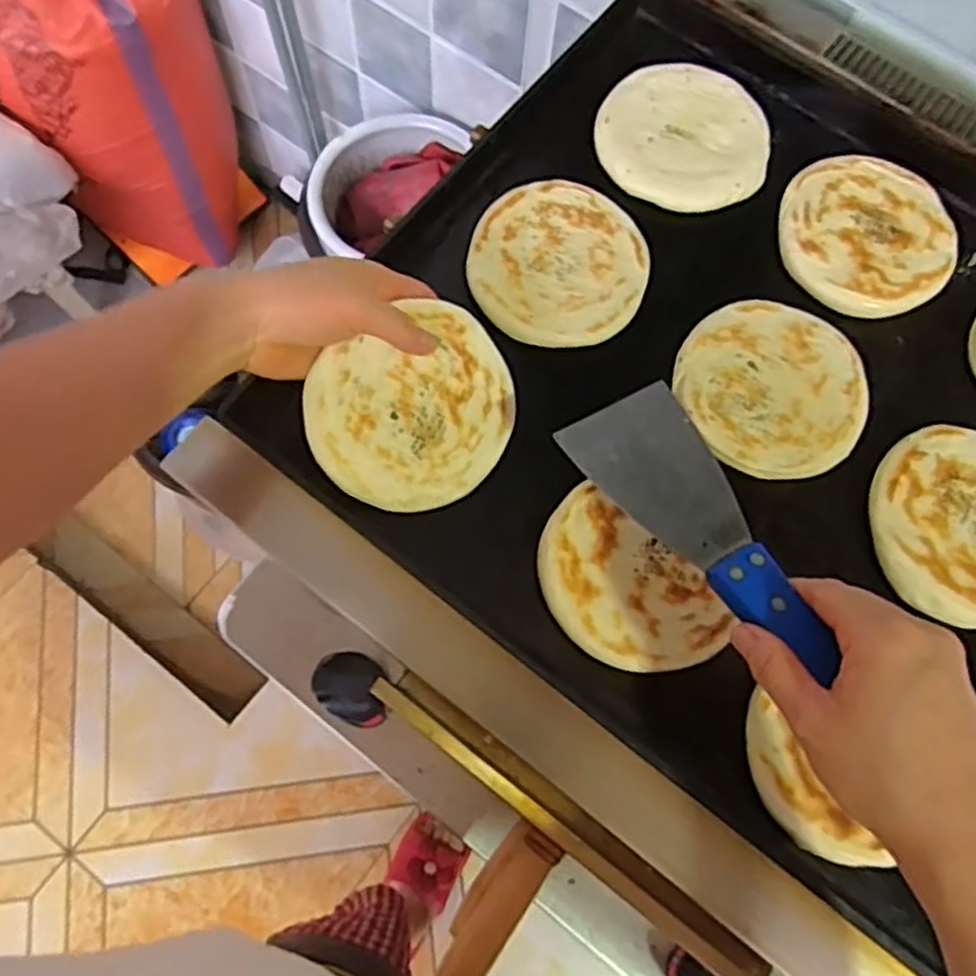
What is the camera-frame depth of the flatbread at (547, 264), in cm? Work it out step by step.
Edge pixels: (465, 264), (651, 264)
True size parallel to the image plane ≈ 13.2 cm
Size in the image = 651 − 465 = 186 px
Focal length ≈ 780 px
Distance = focal length × true size ÷ size in the image = 780 × 13.2 ÷ 186 = 55.4 cm
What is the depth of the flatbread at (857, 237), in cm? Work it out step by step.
Edge pixels: (778, 237), (958, 237)
True size parallel to the image plane ≈ 13.0 cm
Size in the image = 958 − 778 = 180 px
Distance = focal length × true size ÷ size in the image = 780 × 13.0 ÷ 180 = 56.3 cm
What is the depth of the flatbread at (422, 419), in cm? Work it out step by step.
Edge pixels: (301, 406), (516, 406)
True size parallel to the image plane ≈ 13.4 cm
Size in the image = 516 − 301 = 215 px
Distance = focal length × true size ÷ size in the image = 780 × 13.4 ÷ 215 = 48.6 cm
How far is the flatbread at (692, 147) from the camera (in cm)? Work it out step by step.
Edge pixels: (593, 137), (771, 137)
True size parallel to the image plane ≈ 13.5 cm
Size in the image = 771 − 593 = 178 px
Distance = focal length × true size ÷ size in the image = 780 × 13.5 ÷ 178 = 59.2 cm
